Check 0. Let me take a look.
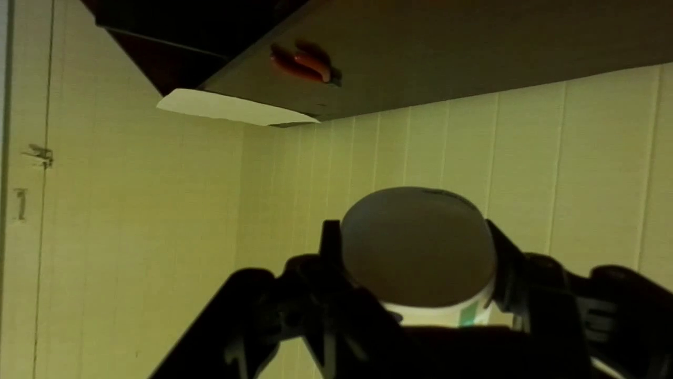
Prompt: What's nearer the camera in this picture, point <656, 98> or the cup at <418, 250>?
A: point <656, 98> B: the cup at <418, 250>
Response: B

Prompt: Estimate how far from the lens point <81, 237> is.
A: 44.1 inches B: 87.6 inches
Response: A

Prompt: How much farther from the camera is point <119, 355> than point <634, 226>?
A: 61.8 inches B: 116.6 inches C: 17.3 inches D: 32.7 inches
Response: D

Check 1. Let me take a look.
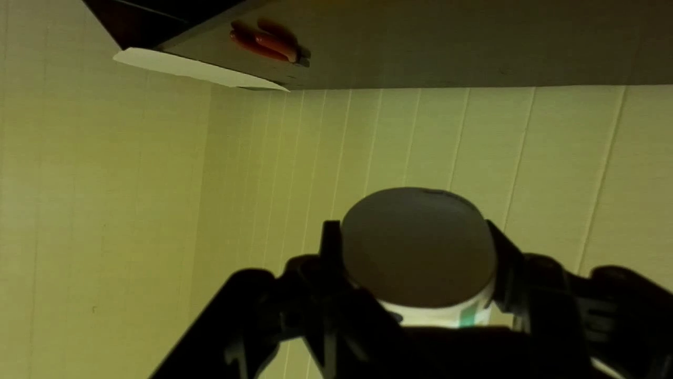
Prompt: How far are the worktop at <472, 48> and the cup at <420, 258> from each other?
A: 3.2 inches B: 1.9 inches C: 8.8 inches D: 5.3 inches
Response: C

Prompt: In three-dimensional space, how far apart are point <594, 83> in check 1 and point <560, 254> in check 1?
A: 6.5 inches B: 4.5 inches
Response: A

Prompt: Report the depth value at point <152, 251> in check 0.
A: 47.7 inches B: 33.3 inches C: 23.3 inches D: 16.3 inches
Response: A

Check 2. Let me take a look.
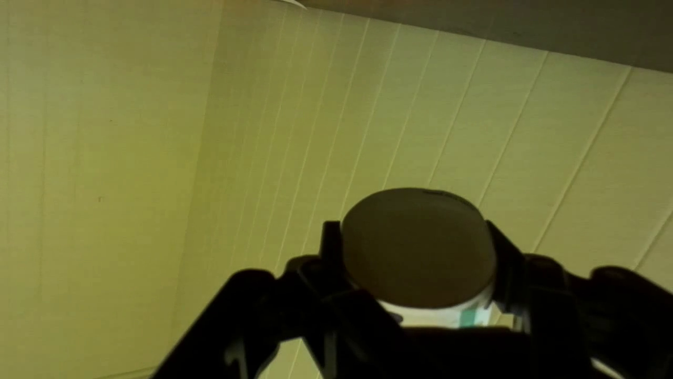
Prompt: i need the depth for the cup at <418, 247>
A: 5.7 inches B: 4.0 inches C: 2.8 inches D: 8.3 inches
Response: A

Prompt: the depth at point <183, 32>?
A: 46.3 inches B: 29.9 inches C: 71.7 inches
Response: A

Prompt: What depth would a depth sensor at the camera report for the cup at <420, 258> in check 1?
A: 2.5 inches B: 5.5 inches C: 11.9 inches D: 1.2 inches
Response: B

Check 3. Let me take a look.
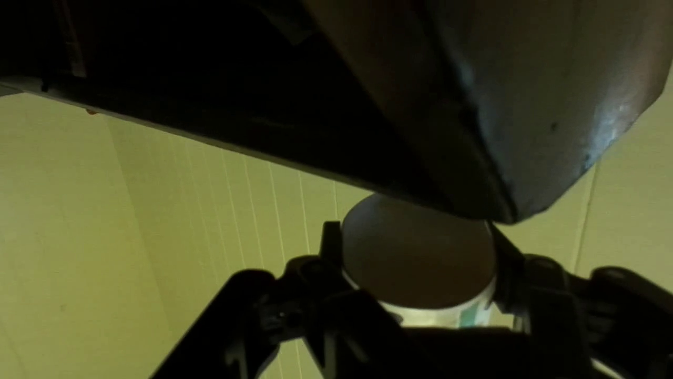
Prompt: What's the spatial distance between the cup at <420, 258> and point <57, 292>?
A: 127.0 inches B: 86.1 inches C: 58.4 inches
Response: C

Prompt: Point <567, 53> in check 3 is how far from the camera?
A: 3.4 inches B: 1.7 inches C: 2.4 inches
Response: A

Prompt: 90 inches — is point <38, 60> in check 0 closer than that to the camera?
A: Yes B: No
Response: A

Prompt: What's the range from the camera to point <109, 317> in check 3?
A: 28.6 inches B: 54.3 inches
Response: B

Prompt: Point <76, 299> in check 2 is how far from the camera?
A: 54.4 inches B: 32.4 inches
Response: A

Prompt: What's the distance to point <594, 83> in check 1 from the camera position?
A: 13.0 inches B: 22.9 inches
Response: A

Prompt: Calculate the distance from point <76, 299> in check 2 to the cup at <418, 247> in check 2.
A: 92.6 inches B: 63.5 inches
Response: B

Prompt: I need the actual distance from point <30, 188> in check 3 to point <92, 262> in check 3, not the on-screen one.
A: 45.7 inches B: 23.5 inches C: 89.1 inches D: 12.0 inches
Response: D

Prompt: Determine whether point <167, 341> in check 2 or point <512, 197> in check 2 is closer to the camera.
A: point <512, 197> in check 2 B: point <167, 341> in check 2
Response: A

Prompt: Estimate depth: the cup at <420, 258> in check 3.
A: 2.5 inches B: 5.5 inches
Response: B

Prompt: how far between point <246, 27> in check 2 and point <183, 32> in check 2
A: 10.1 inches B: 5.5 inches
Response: A

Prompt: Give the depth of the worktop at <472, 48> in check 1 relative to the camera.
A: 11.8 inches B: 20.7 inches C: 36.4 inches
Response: A

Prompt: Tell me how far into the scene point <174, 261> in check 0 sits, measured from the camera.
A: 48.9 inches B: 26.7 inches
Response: A

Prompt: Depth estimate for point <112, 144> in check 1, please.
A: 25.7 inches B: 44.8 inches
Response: B

